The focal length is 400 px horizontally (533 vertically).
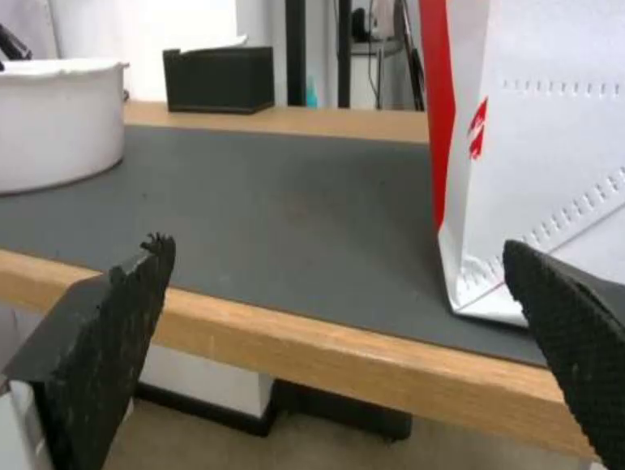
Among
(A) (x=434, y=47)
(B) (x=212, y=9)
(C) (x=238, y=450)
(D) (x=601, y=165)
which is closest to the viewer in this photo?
(D) (x=601, y=165)

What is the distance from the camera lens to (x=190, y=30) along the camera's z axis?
93.7 cm

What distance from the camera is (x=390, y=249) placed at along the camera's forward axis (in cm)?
31.8

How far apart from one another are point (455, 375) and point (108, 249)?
0.283 meters

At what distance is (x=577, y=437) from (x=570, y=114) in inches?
4.81

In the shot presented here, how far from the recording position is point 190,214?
0.387m

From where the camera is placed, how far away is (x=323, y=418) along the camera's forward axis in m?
1.254

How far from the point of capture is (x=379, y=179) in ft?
1.479

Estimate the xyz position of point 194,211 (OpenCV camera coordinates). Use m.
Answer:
(-0.116, -0.018, 0.390)

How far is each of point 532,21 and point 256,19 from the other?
89.1 cm

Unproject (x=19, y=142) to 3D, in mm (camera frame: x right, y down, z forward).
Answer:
(-298, -70, 396)

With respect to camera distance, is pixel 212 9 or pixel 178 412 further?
pixel 178 412

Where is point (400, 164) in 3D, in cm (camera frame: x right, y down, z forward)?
(11.0, -6.6, 49.4)

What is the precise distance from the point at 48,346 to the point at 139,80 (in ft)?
3.503

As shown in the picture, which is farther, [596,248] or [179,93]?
[179,93]

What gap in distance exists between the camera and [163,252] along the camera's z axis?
0.121m

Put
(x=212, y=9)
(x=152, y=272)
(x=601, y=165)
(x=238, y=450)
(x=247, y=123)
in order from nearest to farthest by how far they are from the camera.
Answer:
1. (x=152, y=272)
2. (x=601, y=165)
3. (x=247, y=123)
4. (x=212, y=9)
5. (x=238, y=450)

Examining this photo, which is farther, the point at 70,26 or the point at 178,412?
the point at 178,412

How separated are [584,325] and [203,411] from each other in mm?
1310

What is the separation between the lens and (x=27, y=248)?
34.0 centimetres

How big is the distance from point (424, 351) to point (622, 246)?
0.345ft

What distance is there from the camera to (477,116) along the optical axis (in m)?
0.219

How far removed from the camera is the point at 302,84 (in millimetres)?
1043
